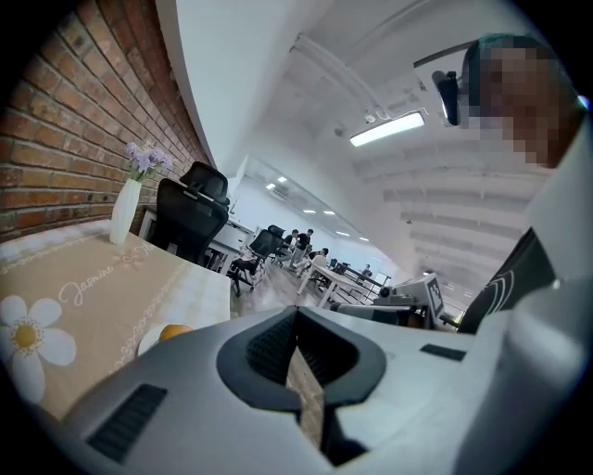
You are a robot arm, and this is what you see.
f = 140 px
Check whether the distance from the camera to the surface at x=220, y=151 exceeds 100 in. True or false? false
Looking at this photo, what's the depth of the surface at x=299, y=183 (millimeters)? 2990 mm or so.
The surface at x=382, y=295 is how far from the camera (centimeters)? Its depth is about 20 cm.
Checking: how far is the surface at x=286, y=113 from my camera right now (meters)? About 2.35 m.
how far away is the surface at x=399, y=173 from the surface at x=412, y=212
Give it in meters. 2.08 m
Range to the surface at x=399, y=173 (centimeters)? Looks like 270 cm.
